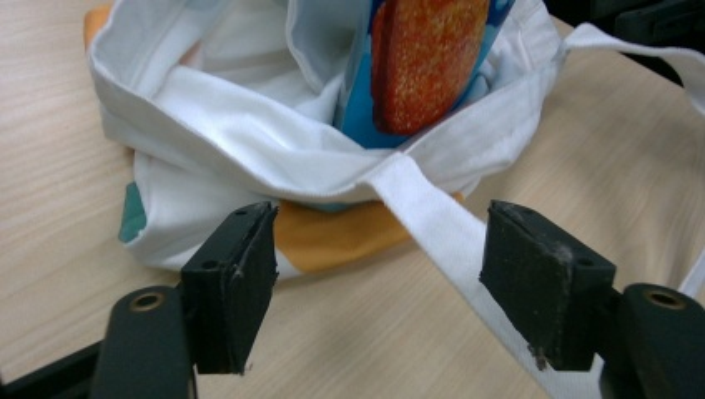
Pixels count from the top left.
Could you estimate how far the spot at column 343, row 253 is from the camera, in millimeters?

180 millimetres

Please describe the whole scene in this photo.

A white fabric bag with orange and teal patches lies open on a light wood-grain surface, with a strap trailing toward the lower right. A blue package with a picture of something browned on it sticks out of the bag. Two black gripper fingers reach in from the bottom of the view, and something dark is in the upper right corner.

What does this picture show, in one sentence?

It shows a black two-fingered gripper in front of an open white fabric bag with a blue package inside, on a light wood-grain surface.

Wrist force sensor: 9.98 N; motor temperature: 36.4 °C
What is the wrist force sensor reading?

The wrist force sensor reads 9.98 N.

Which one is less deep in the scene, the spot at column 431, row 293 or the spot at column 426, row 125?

the spot at column 431, row 293

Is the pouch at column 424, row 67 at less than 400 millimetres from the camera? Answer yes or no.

yes

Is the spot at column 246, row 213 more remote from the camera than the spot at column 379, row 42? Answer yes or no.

no

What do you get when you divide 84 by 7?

84 divided by 7 is 12.

